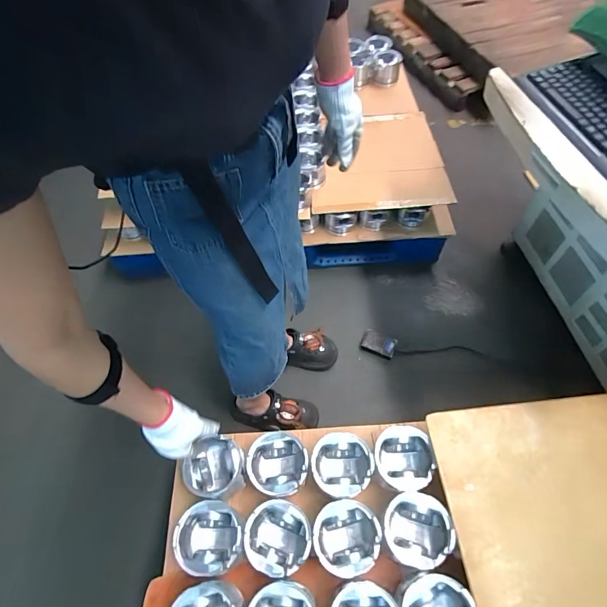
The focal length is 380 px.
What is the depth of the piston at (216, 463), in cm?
74.4
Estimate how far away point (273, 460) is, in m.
0.68
